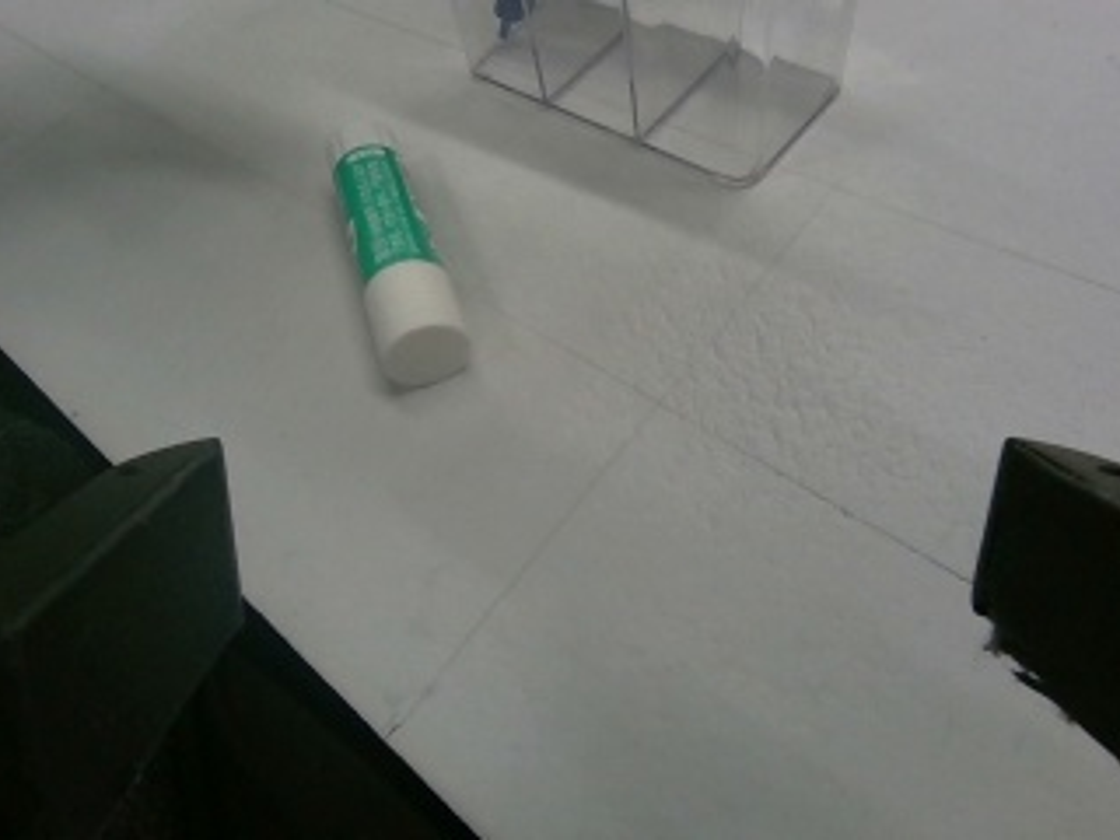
Along the camera's viewing axis, the glue stick at (414, 316) is 8 in out.
A grasp on the glue stick at (414, 316) requires a jaw opening of about 1 in.
